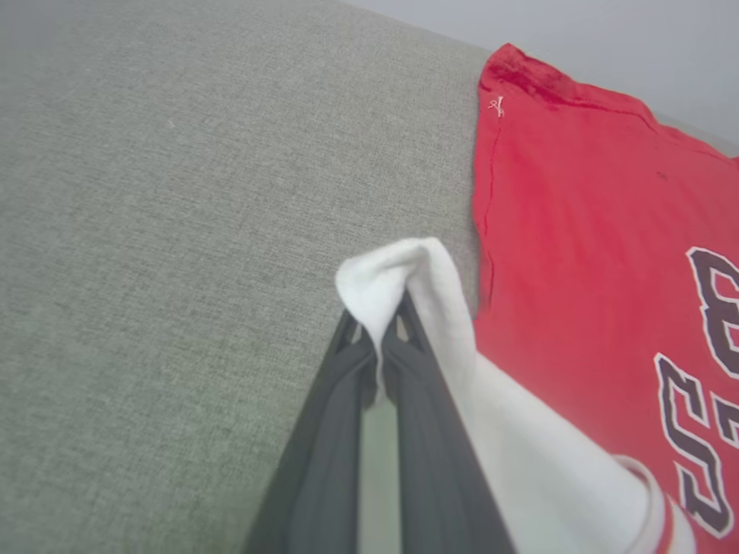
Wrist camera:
Question: What's the camera depth reading for the white cloth at pixel (409, 278)? I need it in inches.
Answer: 3.6

Question: What's the camera depth reading for the point at (272, 212)? I need it in inches.
Answer: 7.1

Question: What's the camera depth reading for the point at (19, 147)? I need it in inches.
Answer: 7.3

Question: What's the camera depth reading for the point at (261, 74)? I need it in inches.
Answer: 9.6

Question: What's the camera depth reading for the point at (195, 129)? I need it in inches.
Answer: 8.1

Question: What's the camera depth reading for the point at (28, 224)? I need it in inches.
Answer: 6.4

Question: Depth to the point at (683, 360), please. I need it in inches.
Answer: 6.8

